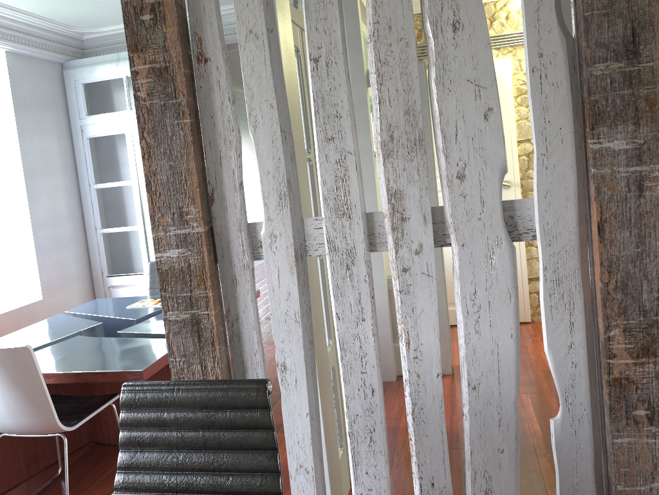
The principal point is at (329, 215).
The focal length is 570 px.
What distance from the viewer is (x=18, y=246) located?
488 cm

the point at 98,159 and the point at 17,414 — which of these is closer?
the point at 17,414

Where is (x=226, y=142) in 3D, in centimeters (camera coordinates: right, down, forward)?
(-31, -22, 173)

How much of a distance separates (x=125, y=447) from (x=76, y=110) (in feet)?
15.0

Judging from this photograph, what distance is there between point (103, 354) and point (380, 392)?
6.46ft

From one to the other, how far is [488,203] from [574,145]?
27 cm

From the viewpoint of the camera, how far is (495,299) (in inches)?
63.5

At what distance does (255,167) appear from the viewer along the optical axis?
33.8 feet

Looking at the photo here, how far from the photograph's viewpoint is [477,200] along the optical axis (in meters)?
1.59

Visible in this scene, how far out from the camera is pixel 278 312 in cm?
176

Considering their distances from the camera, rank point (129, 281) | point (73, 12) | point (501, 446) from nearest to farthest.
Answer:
point (501, 446) < point (73, 12) < point (129, 281)

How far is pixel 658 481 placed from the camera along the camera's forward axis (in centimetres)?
153

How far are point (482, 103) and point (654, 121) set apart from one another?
0.42 metres

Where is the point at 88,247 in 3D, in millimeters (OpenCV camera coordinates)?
(-2334, 305, 5519)

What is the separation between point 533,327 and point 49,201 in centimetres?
437

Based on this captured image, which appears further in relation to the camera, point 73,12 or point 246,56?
point 73,12

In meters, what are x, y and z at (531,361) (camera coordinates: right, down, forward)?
(1.45, 1.05, 4.10)

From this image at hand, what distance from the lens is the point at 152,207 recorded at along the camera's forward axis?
1764mm

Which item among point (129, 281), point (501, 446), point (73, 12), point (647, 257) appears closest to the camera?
point (647, 257)

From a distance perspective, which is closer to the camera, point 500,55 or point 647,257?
point 647,257

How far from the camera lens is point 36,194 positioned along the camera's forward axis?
4919 millimetres

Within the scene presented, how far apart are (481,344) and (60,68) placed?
16.7 feet

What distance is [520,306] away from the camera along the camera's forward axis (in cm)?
499
